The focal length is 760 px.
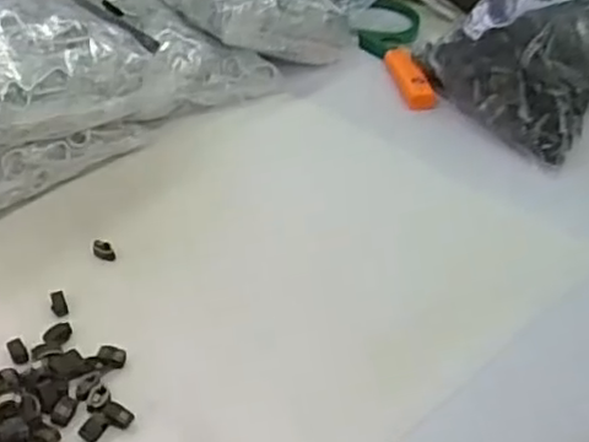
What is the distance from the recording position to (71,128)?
55.4 centimetres

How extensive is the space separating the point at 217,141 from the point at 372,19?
0.925 ft

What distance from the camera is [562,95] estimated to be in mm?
676

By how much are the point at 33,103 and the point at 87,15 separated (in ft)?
0.342

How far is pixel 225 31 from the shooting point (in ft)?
2.115

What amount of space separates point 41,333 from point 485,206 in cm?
33.7

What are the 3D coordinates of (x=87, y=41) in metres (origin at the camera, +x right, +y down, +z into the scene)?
(-0.153, -0.134, 0.550)

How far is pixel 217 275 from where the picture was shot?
0.512m

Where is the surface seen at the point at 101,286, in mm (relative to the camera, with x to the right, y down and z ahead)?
(-133, 45, 508)

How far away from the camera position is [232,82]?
680 millimetres

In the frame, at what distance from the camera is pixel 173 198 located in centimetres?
58.2

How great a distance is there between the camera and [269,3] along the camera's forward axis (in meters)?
0.682

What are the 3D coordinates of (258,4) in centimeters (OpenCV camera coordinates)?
(-3.4, -18.6, 67.1)

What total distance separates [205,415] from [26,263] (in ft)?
0.597

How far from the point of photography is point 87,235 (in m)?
0.548

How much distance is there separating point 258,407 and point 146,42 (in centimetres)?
31.3

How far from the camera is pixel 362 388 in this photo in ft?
1.502

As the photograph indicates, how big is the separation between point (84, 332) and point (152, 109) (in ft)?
0.721
